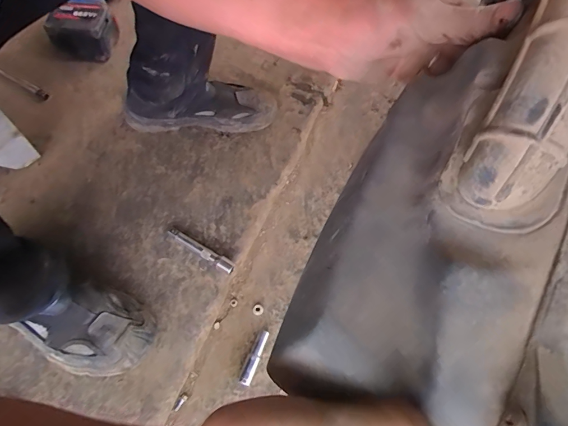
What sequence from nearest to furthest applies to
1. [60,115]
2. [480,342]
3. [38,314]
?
[480,342]
[38,314]
[60,115]

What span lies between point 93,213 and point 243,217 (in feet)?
0.83

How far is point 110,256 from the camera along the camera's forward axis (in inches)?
23.96

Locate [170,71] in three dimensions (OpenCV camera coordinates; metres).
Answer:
(-0.177, -0.221, 0.595)

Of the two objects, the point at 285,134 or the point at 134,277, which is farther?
the point at 285,134

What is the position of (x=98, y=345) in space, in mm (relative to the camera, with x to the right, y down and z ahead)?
(-248, 177, 509)

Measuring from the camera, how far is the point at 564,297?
13.3cm

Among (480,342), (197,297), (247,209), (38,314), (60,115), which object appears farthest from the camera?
(60,115)

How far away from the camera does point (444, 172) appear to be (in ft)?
0.55

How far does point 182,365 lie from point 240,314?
11.0 centimetres

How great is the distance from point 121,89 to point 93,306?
461mm

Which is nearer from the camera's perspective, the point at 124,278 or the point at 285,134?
the point at 124,278

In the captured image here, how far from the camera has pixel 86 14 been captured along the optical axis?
2.526ft

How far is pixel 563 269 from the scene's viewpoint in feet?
0.44

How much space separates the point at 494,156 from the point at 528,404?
0.284 ft

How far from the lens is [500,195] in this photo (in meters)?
0.15

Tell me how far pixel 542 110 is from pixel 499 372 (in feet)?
0.31

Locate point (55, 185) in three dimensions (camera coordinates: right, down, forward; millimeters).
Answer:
(-399, -48, 664)

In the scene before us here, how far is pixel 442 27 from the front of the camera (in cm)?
26.1

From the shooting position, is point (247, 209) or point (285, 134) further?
point (285, 134)

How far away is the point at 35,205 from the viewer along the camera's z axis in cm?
64.4

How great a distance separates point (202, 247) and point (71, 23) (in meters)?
0.53

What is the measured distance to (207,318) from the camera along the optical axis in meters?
0.57
